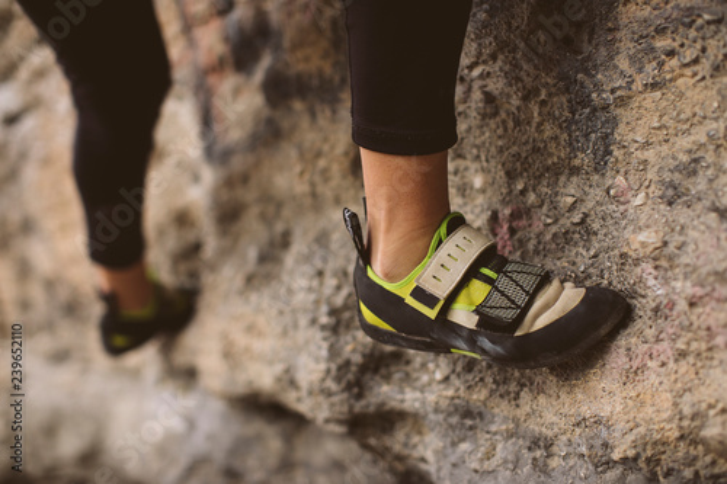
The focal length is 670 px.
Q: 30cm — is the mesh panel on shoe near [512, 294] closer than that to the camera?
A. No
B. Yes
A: A
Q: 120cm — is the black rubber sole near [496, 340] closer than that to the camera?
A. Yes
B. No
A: A
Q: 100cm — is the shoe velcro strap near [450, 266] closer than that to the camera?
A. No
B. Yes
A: B
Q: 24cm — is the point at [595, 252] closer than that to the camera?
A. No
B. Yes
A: A
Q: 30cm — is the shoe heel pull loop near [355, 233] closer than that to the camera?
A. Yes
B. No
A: B
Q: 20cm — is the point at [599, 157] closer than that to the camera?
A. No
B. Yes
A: A
